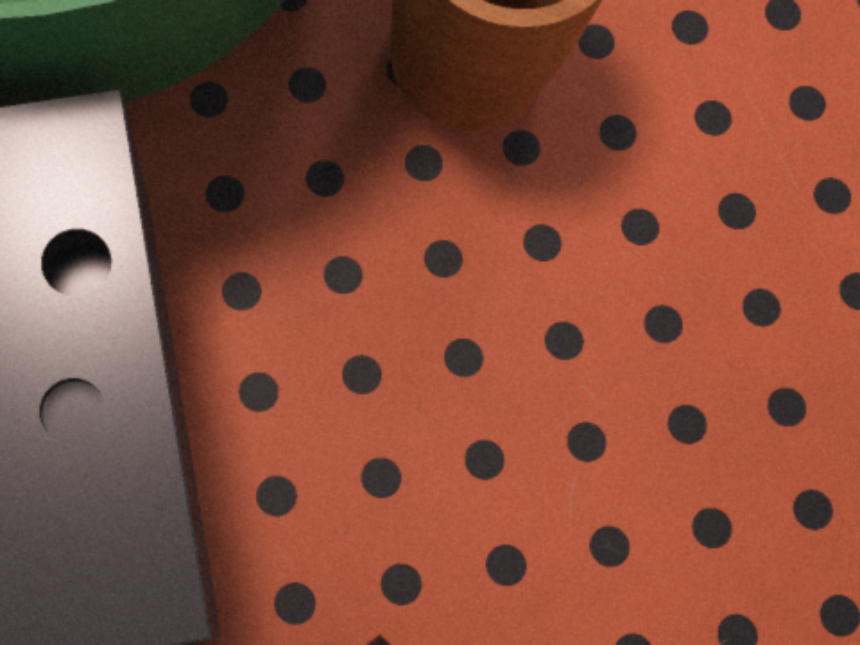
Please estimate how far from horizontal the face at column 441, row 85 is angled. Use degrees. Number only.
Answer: 87
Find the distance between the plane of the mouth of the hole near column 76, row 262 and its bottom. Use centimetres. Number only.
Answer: 1.4
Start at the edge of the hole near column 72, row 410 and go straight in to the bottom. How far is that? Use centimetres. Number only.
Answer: 0.4
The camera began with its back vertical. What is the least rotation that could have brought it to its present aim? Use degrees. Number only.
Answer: 75
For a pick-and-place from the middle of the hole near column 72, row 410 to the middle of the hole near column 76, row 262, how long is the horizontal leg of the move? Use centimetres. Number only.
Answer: 3.0
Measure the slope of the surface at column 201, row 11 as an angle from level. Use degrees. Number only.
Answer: 82
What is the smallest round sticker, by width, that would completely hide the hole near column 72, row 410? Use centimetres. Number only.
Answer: 1.3
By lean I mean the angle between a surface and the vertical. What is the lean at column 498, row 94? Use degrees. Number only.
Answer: 3
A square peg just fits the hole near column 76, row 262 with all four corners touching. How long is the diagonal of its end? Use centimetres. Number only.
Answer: 1.4
